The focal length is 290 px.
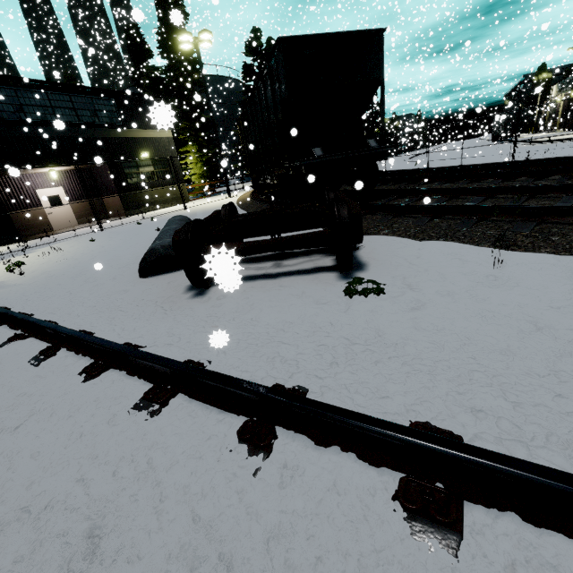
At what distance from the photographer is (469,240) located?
4.34 meters

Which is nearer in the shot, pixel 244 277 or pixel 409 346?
pixel 409 346

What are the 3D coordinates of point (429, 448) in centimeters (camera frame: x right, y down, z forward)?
(59, 68, 119)

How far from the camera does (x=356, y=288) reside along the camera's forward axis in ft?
11.2

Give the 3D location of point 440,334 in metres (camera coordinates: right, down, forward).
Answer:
(1.28, 0.40, 2.37)

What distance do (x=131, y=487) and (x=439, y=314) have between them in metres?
2.61

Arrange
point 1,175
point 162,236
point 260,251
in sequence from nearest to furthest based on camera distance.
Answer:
point 260,251 → point 162,236 → point 1,175

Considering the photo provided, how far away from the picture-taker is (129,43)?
30.3 metres

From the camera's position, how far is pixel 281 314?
312cm

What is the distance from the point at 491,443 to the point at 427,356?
809mm

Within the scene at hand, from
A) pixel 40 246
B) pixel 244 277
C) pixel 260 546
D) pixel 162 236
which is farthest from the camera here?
pixel 40 246

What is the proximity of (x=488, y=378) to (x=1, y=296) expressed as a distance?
7345 mm

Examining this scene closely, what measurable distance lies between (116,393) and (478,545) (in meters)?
2.22

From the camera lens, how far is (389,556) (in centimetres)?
103

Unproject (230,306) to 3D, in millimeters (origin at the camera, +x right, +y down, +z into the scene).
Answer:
(-684, 246, 3500)

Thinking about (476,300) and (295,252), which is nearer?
(476,300)

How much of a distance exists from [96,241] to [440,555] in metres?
13.0

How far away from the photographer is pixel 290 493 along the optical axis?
50.2 inches

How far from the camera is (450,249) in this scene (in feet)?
13.7

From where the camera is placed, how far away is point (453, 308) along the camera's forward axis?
2.72m

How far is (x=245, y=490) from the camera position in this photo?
4.35ft

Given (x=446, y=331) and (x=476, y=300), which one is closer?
(x=446, y=331)

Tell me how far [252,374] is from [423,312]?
1738 mm
